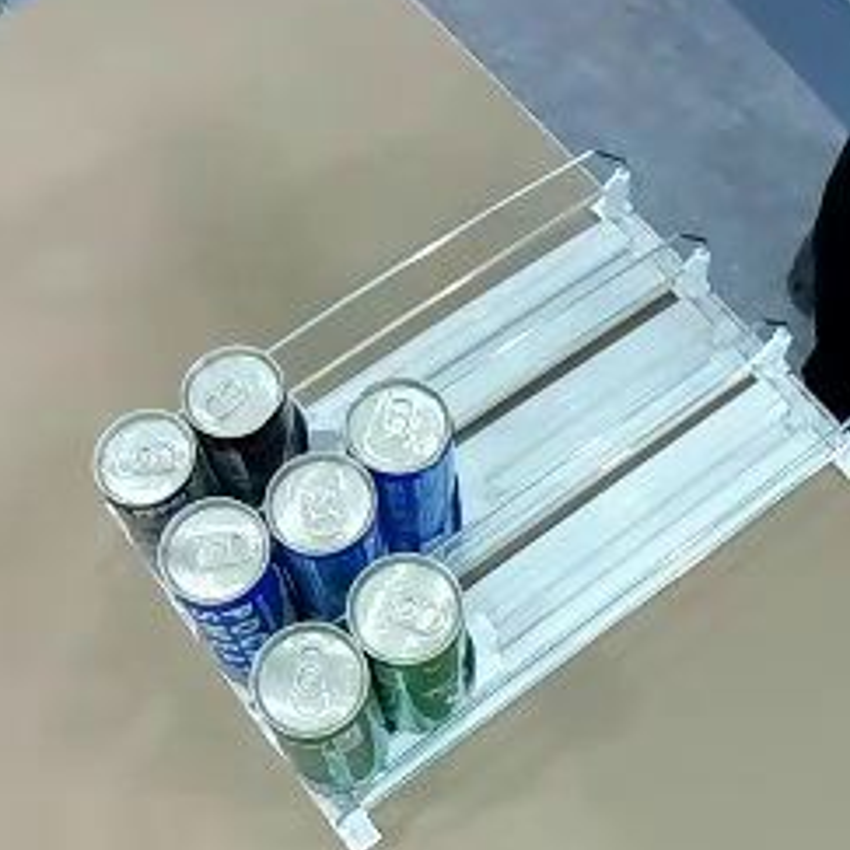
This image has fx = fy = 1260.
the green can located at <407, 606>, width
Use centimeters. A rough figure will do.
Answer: approximately 4 centimetres
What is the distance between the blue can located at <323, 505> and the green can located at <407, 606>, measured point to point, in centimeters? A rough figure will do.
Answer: approximately 6 centimetres
